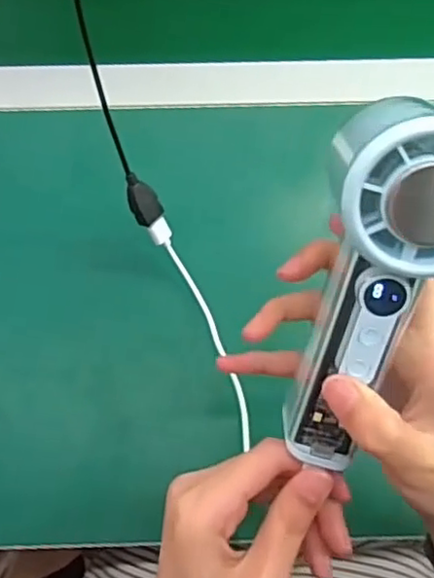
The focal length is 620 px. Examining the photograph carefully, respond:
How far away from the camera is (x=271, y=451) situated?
285mm

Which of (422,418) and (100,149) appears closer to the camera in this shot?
(422,418)

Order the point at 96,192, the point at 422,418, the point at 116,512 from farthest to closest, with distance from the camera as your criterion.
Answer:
the point at 96,192, the point at 116,512, the point at 422,418

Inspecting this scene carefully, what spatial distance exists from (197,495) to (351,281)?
11.3 cm

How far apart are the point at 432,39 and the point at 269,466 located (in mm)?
700

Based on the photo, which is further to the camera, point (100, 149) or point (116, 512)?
point (100, 149)

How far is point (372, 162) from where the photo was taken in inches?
8.32

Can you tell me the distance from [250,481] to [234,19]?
2.539 feet

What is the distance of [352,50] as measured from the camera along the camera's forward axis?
857mm

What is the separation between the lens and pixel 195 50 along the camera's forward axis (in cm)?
91.1

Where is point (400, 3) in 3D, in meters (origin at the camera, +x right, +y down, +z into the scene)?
(0.243, -0.379, 0.802)

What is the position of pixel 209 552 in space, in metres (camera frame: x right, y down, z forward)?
(-0.004, 0.105, 0.272)

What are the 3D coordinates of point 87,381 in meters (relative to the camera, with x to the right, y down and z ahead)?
(-0.085, 0.058, 0.410)

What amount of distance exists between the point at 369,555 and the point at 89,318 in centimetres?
31.5

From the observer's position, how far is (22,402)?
1.333 ft

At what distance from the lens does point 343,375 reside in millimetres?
255

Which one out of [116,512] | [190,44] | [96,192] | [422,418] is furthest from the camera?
[190,44]

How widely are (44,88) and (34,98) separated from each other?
0.038 feet

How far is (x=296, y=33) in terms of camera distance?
0.875m

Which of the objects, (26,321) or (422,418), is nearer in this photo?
(422,418)

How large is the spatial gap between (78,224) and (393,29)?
23.62 inches

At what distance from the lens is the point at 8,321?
0.418m

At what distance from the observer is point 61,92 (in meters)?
0.471
